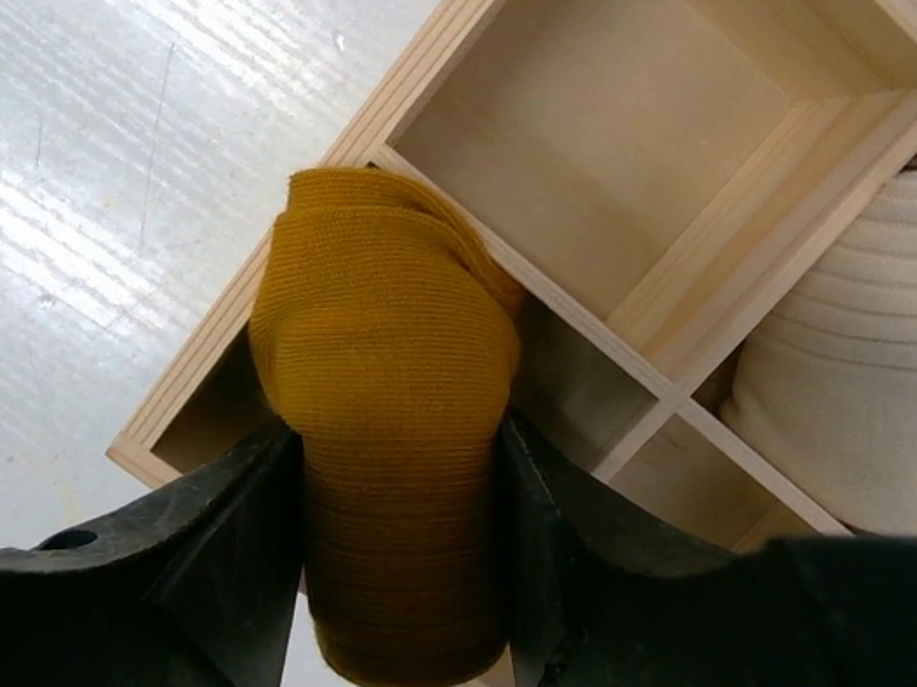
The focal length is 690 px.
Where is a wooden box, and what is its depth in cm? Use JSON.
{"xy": [662, 106], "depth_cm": 16.0}
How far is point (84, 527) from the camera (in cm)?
8.2
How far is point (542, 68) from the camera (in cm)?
15.9
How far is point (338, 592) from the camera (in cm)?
11.8
